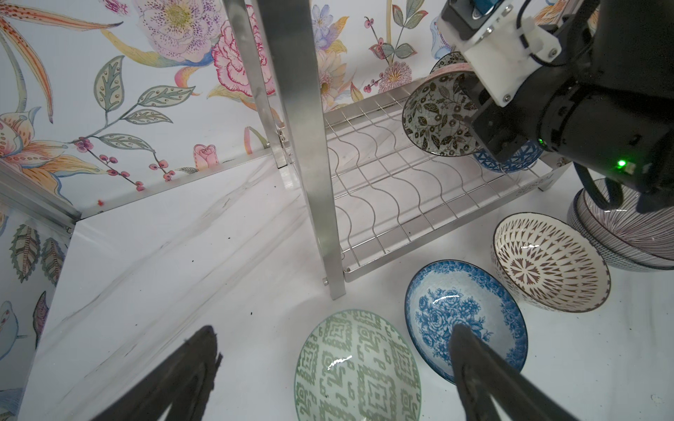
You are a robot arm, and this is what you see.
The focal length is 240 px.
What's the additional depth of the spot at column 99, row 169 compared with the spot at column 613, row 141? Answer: Around 0.296 m deeper.
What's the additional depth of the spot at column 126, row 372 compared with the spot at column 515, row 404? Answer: Around 0.231 m deeper.
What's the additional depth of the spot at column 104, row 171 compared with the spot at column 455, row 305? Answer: Around 0.148 m deeper.
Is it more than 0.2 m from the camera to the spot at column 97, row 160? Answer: Yes.
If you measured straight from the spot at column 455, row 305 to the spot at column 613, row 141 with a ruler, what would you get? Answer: Approximately 0.218 m.
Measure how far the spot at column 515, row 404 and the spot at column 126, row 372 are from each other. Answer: My estimate is 0.408 m.
